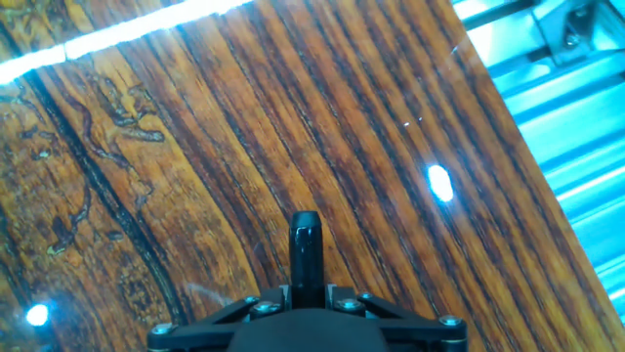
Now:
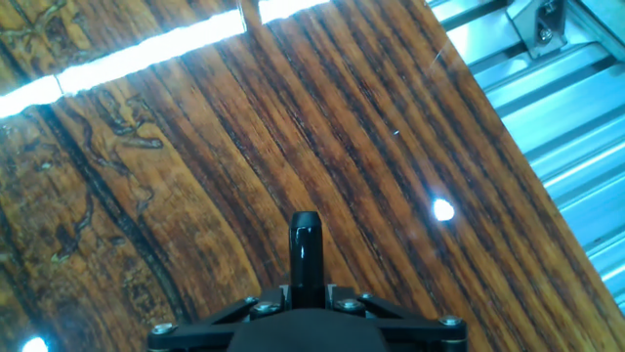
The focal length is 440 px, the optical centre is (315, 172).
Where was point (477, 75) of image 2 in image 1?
[496, 79]
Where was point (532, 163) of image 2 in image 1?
[547, 176]
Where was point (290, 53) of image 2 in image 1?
[302, 47]
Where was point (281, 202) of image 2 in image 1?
[284, 204]
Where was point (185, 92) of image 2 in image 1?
[189, 84]
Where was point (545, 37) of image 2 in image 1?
[571, 42]
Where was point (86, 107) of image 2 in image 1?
[87, 95]
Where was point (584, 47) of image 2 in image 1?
[612, 54]
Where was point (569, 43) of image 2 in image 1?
[597, 49]
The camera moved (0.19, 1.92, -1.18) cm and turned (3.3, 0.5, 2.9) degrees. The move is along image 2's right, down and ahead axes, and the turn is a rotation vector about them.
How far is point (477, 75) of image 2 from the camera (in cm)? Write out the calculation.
Same point in image 1: (496, 79)
Lens distortion: small
Corrected for the turn = (496, 79) rotated by (-3.3, -0.5, -2.9) degrees = (485, 97)
Disparity in y = 97 - 75 = 22 px
Pixels from centre = 97 - 172 = -75 px
Depth = (focal length * move down - pixels from centre * move ahead) / disparity = (440 * 1.92 - (-75) * (-1.18)) / 22 = (844.8 - 88.5) / 22 = 756.3 / 22 = 34.4 cm
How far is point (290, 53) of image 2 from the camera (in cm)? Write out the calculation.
Same point in image 1: (302, 47)
Lens distortion: small
Corrected for the turn = (302, 47) rotated by (-3.3, -0.5, -2.9) degrees = (293, 75)
Disparity in y = 75 - 53 = 22 px
Pixels from centre = 75 - 172 = -97 px
Depth = (focal length * move down - pixels from centre * move ahead) / disparity = (440 * 1.92 - (-97) * (-1.18)) / 22 = (844.8 - 114.46) / 22 = 730.34 / 22 = 33.2 cm
